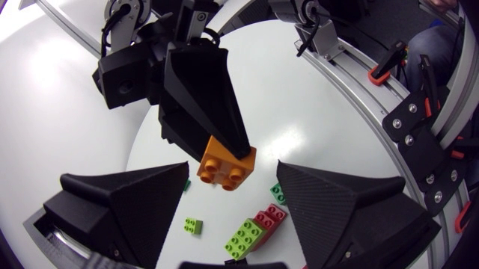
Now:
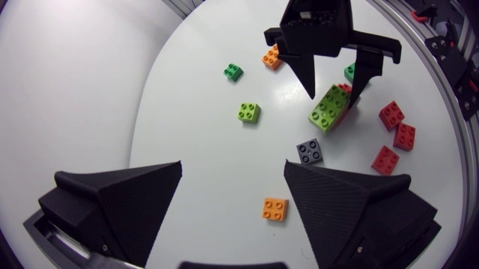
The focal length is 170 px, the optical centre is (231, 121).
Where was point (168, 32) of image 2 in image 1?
[145, 111]
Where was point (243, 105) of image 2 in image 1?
[187, 220]
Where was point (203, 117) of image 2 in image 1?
hidden
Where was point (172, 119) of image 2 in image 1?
hidden
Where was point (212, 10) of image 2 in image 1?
hidden
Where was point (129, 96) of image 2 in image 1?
hidden
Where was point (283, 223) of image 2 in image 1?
out of view
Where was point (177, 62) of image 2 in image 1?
[147, 155]
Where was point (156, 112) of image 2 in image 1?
hidden
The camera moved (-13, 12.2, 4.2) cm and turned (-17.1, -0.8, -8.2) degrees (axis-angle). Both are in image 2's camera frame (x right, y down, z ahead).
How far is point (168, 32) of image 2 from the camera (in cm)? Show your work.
Same point in image 1: (145, 111)
Lens distortion: too large to triangulate
Depth by eye: about 94.7 cm
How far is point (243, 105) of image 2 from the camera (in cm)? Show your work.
Same point in image 1: (187, 220)
Lens distortion: too large to triangulate
Depth by eye: about 31.0 cm
